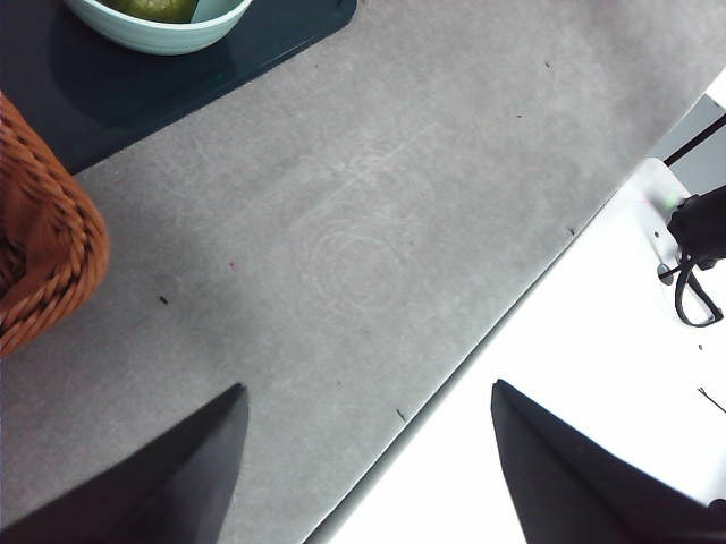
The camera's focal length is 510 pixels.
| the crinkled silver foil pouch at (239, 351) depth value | not in frame |
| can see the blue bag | N |
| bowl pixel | (163, 39) |
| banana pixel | no banana in this image |
